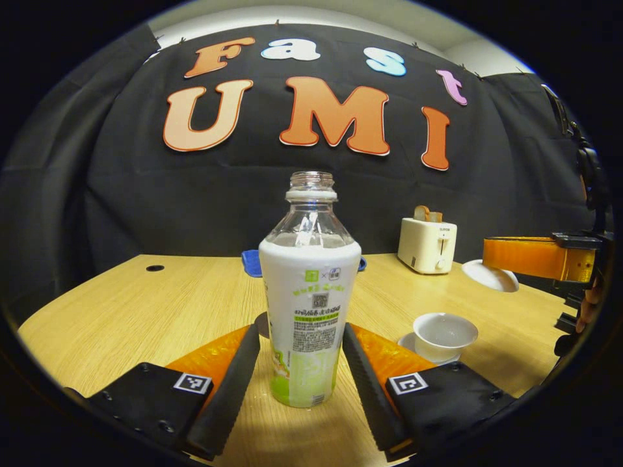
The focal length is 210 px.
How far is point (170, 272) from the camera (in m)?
0.457
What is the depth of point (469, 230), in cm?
74.1
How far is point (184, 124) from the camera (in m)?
0.513
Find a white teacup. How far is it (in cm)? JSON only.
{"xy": [446, 332], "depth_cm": 17.2}
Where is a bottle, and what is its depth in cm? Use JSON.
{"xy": [310, 251], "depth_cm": 9.5}
